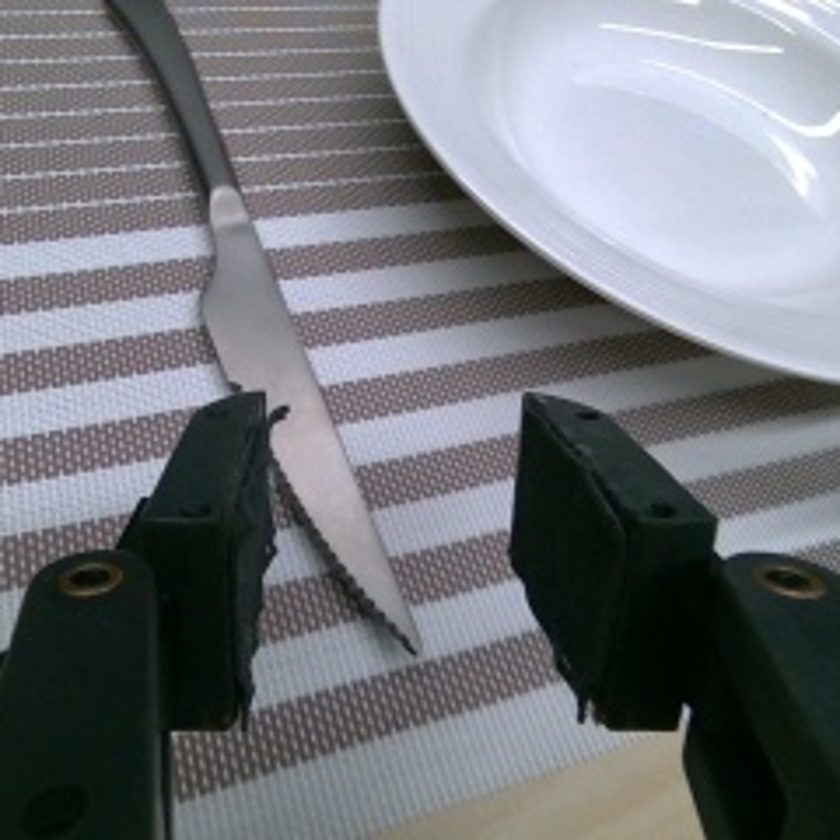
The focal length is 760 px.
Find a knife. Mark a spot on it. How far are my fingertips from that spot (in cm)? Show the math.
Where the fingertips would meet: at (397, 470), depth ≈ 11.4 cm
Knife: at (281, 358), depth ≈ 18.5 cm
Forward = object depth - fingertip depth = 18.5 - 11.4 = 7.1 cm
Right of the fingertips ≈ -2.2 cm
Down from the fingertips ≈ -2.2 cm
Total distance = √(forward² + right² + down²) = √(7.1² + (-2.2)² + (-2.2)²) = 7.8 cm
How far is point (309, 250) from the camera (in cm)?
20.7
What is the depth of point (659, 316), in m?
0.166
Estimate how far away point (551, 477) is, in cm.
9.0
